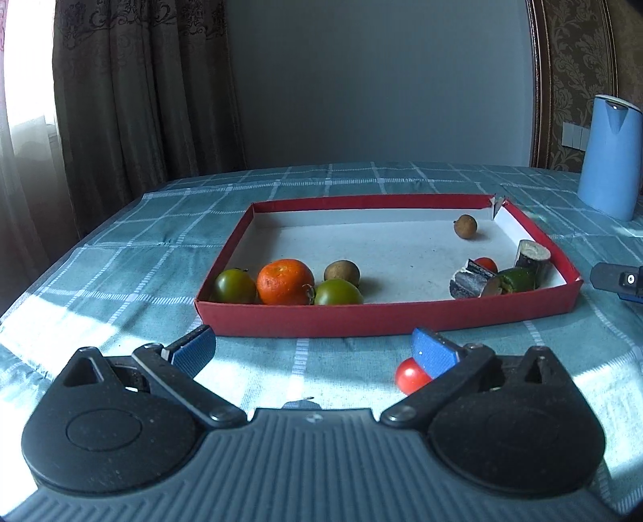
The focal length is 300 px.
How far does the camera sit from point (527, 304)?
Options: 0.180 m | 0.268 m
0.180 m
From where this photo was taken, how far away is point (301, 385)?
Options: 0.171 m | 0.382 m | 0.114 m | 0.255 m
0.171 m
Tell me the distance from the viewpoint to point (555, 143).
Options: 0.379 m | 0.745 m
0.745 m
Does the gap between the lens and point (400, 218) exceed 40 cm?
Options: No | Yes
No
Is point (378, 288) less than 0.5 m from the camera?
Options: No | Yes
Yes
